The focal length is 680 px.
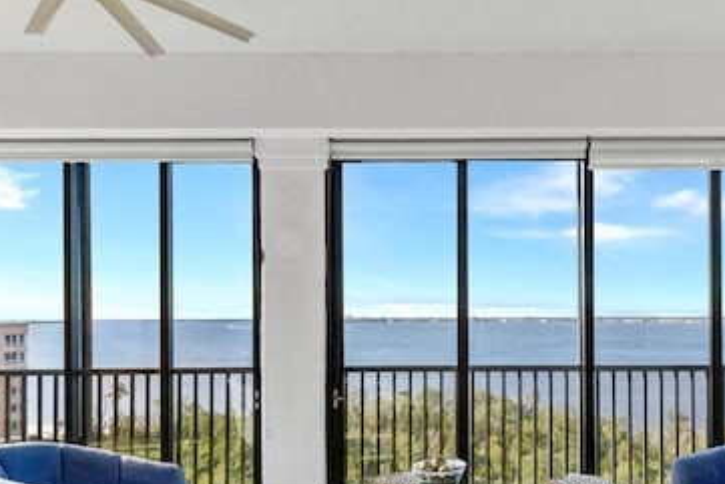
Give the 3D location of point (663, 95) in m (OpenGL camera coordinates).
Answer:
(1.88, 0.91, -4.19)

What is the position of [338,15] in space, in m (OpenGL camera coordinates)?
(-0.11, 1.22, -3.92)

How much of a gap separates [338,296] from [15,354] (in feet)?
7.35

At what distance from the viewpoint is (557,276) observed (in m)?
4.66

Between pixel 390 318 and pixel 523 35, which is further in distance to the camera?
pixel 390 318

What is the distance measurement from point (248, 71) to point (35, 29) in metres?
1.49

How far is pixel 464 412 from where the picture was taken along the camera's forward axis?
15.0 feet

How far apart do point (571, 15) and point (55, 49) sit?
3.09 m

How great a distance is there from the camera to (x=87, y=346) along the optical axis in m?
4.92

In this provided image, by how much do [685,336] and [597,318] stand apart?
68 centimetres

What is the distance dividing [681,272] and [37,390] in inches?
178

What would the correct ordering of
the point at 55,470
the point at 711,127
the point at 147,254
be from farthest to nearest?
1. the point at 147,254
2. the point at 711,127
3. the point at 55,470

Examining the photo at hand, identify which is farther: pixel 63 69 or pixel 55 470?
pixel 63 69

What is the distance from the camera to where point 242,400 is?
4.88 m

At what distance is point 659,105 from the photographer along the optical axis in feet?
13.7

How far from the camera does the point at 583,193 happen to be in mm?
4568

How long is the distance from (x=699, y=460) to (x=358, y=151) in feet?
9.22

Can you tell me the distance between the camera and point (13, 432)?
16.1 feet

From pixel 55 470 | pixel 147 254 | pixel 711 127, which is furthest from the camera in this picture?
pixel 147 254

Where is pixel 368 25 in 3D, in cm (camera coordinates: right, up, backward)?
(5, 121, -404)

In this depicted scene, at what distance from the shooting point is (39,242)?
498cm

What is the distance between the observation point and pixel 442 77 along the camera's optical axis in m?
4.38
